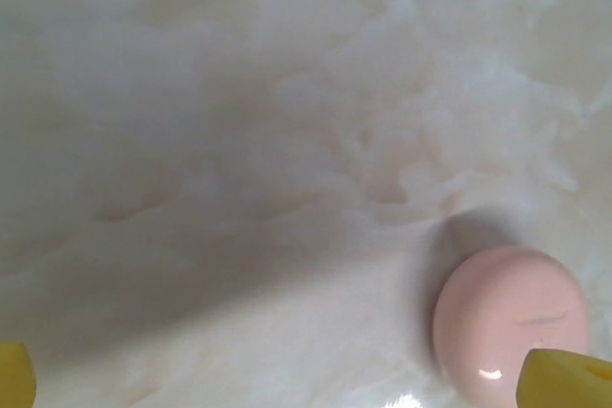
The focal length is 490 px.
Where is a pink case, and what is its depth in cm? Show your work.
Position in the image: (510, 314)
Endpoints: (449, 377), (565, 270)
Size in pixels = sqrt((565 - 449)**2 + (377 - 270)**2) = 158 px
True size ~ 4.7 cm
Depth = focal length * true size / size in pixels = 490 * 4.7 / 158 = 14.6 cm
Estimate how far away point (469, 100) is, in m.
0.154
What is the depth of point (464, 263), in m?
0.146
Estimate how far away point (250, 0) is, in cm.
13.0
